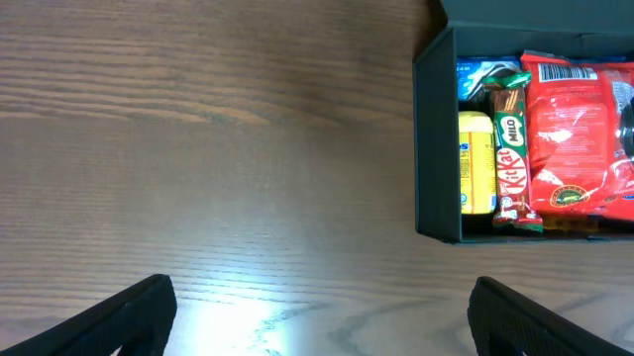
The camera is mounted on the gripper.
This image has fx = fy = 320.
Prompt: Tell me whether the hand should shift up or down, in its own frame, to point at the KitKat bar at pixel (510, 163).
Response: down

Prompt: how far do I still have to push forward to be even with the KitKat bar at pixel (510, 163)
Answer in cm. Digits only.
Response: 18.8

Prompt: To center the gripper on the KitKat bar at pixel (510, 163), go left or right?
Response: right

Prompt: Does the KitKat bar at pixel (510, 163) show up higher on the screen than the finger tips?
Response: yes

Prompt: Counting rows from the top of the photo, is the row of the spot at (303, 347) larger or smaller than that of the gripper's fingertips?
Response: larger

